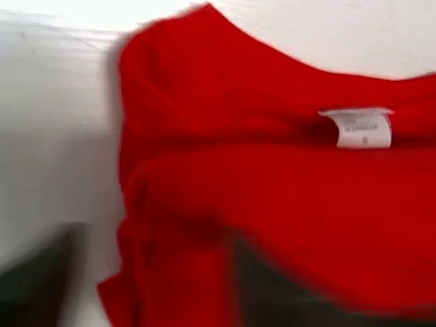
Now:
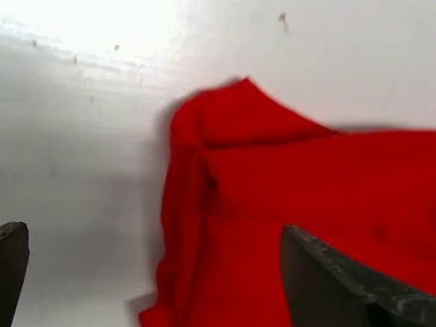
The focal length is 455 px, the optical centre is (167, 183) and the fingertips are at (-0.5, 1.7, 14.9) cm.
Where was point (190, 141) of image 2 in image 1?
[144, 80]
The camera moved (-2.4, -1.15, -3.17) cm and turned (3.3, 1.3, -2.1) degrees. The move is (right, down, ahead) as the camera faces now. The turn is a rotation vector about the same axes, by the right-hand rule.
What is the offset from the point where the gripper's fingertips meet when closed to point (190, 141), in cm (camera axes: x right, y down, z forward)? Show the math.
Match in image 1: (144, 80)
Lens distortion: small
Without the rotation = (144, 80) rotated by (-3.3, -1.3, 2.1) degrees = (137, 106)
Parallax in x = 137 - 190 = -53 px
Pixels from centre = 137 - 167 = -30 px
Depth = (focal length · move right - pixels from centre · move ahead) / parallax = (455 · (-2.4) - (-30) · (-3.17)) / (-53) = (-1092 - 95.1) / (-53) = -1187.1 / (-53) = 22.4 cm
Right of the camera = (x - centre x) · depth / focal length = (190 - 167) · 22.4 / 455 = 1.1 cm
Down from the camera = (y - centre y) · depth / focal length = (141 - 183) · 22.4 / 455 = -2.1 cm
Offset = (right, down, depth) - fingertips = (1.1, -2.1, 22.4) - (-0.5, 1.7, 14.9) = (1.6, -3.8, 7.5) cm
Would the fingertips close on that exact spot? no
